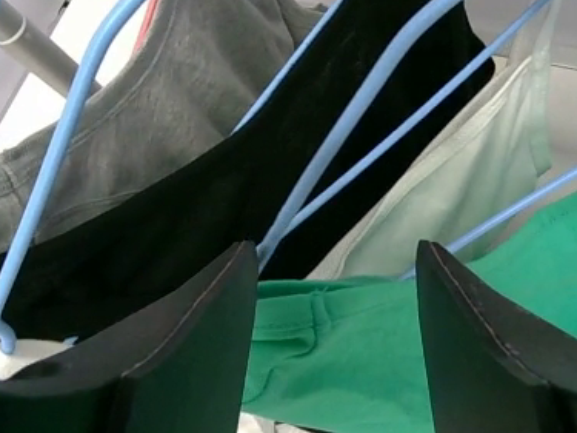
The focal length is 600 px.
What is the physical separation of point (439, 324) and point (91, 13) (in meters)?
0.705

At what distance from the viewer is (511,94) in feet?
0.834

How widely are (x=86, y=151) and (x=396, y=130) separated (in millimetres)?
152

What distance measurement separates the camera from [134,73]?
277 millimetres

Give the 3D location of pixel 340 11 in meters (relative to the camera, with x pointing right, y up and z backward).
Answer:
(0.022, 0.088, -0.252)

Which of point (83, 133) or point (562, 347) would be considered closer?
point (562, 347)

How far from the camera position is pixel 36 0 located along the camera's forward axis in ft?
2.502

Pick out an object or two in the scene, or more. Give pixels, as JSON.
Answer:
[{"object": "green fabric", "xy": [337, 342]}]

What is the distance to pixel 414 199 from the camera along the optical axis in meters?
0.282

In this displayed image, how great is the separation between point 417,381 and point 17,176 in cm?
16.3

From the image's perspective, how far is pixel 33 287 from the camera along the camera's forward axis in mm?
205

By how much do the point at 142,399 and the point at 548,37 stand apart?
0.230 metres

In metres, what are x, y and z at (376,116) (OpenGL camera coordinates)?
(0.047, 0.054, -0.317)

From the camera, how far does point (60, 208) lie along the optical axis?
0.253m

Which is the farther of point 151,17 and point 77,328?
point 151,17

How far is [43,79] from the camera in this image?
39.3 centimetres

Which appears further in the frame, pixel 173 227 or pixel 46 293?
pixel 173 227

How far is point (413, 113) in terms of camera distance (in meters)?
0.331
